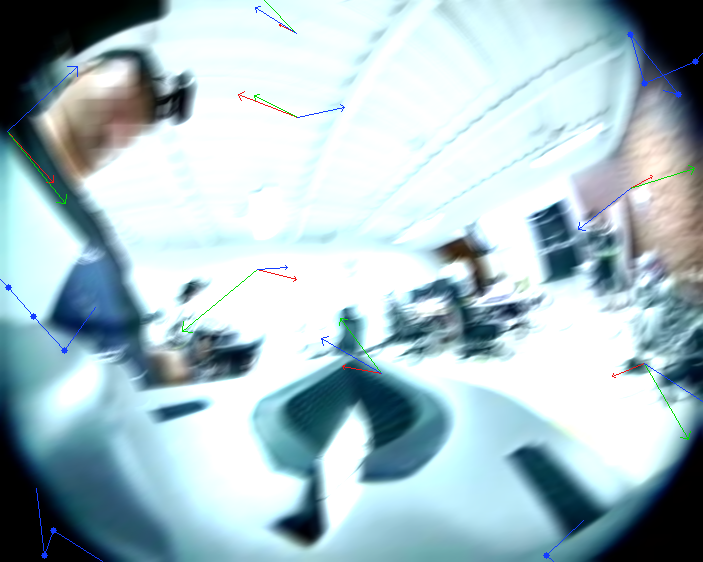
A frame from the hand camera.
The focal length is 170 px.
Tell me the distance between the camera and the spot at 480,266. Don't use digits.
Five hundred five centimetres.

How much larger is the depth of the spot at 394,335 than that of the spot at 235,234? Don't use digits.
Ninety-six centimetres.

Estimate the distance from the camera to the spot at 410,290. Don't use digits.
Four hundred fourteen centimetres.

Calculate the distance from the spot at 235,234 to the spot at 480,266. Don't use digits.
Seven hundred twenty-eight centimetres.

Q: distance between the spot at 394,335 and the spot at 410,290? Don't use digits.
One hundred twenty-one centimetres.

